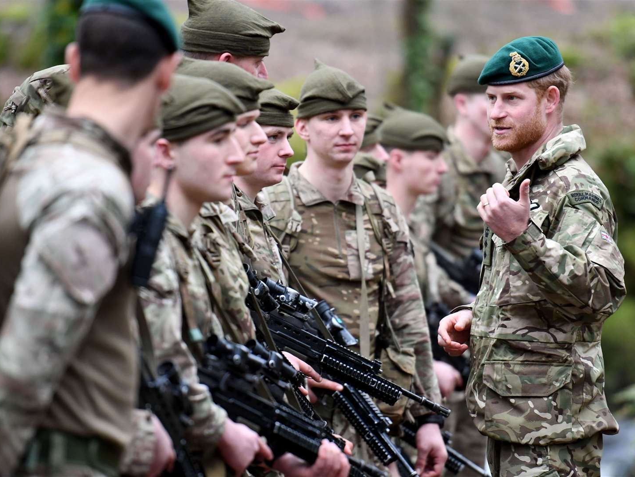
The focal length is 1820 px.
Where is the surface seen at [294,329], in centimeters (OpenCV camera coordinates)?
(-11, 44, 889)

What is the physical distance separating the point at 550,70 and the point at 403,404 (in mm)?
2570

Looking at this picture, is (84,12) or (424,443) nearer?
(84,12)

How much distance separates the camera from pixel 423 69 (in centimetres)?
3010

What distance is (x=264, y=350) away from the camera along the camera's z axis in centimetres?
719

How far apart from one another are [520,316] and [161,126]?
288cm

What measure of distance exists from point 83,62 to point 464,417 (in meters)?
9.53

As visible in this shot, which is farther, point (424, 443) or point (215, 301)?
point (424, 443)

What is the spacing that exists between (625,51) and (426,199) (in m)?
21.8

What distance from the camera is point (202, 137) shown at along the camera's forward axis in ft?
21.6

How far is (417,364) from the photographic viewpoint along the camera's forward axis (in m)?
11.4

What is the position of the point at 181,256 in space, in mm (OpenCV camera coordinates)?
(-506, 66, 6749)

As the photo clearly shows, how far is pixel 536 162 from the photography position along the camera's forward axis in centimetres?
889

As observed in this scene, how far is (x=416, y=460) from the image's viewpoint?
11.6 metres

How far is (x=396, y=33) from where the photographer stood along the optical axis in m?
39.1

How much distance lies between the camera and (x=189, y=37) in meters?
9.99

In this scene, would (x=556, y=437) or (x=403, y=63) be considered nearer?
(x=556, y=437)

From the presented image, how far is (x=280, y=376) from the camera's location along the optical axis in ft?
23.9

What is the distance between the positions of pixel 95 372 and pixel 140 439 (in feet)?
1.63

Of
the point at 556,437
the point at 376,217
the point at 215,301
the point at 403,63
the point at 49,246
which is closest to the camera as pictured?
the point at 49,246

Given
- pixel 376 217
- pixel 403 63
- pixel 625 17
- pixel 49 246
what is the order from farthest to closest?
pixel 625 17 → pixel 403 63 → pixel 376 217 → pixel 49 246

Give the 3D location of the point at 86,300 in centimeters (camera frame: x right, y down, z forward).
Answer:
(-61, 16, 478)

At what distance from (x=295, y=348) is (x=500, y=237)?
1.25 metres
